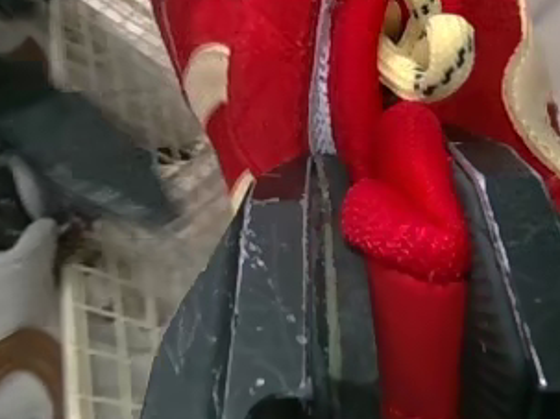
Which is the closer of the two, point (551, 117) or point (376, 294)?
point (376, 294)

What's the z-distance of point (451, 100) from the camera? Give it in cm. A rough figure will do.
9cm

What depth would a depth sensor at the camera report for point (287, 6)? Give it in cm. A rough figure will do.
8cm

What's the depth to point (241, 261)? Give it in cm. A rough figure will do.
7cm

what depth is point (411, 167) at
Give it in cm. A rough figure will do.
7cm

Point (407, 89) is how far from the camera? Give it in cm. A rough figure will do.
8cm

